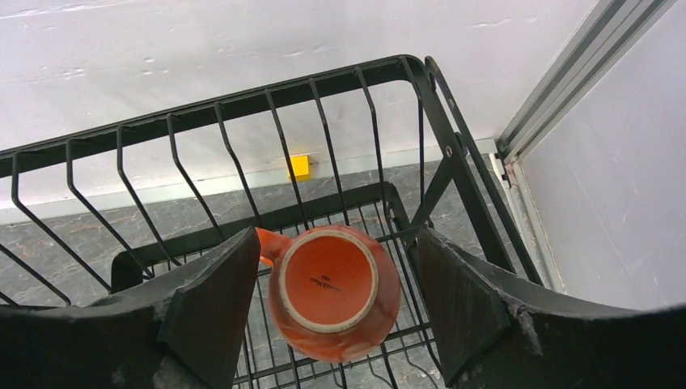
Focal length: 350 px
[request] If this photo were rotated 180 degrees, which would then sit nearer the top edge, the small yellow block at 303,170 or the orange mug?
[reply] the orange mug
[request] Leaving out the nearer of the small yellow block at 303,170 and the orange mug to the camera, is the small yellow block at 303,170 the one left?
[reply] yes
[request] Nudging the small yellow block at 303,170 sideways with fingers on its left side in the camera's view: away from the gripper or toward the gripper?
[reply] toward the gripper
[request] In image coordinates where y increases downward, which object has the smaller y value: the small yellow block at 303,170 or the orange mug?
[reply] the small yellow block
